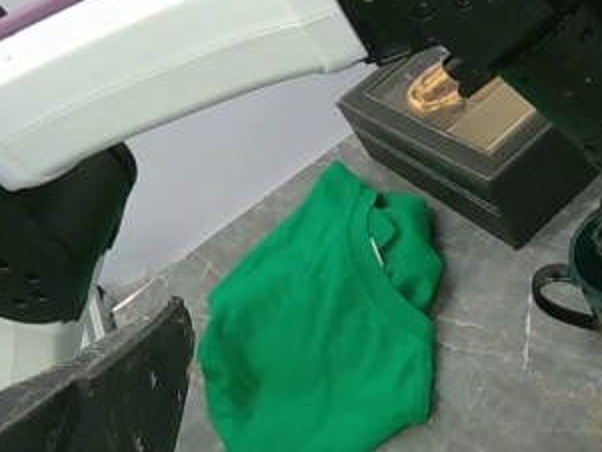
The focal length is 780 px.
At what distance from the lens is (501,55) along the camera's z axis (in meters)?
0.26

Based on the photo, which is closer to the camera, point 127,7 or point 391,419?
point 127,7

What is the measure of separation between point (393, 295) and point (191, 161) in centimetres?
37.3

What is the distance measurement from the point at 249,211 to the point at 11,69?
55.9cm

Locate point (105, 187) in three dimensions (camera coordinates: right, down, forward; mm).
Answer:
(-95, -19, 404)

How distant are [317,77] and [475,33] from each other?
663 millimetres

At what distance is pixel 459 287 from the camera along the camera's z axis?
2.087 ft

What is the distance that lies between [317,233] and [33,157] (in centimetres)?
39.0

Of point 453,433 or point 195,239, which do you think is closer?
point 453,433

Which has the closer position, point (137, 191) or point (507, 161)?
point (507, 161)

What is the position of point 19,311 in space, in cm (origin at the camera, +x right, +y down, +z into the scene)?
(-13.5, 4.1, 40.3)

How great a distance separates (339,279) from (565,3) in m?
0.41

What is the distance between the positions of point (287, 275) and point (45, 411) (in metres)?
0.58

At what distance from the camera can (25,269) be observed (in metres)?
0.38

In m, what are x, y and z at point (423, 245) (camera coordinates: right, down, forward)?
(0.102, 0.016, 0.644)

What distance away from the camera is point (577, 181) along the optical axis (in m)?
0.63

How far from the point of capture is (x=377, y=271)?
0.64m

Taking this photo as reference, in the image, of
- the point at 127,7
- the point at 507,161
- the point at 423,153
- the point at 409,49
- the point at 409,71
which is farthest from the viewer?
the point at 409,71

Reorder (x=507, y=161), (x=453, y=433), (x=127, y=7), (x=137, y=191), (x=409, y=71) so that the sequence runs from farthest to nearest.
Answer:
(x=137, y=191), (x=409, y=71), (x=507, y=161), (x=453, y=433), (x=127, y=7)

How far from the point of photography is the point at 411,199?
27.46 inches

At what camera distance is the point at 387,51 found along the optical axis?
0.28 metres

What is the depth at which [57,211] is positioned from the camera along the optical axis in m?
0.38

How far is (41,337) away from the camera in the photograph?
452 mm
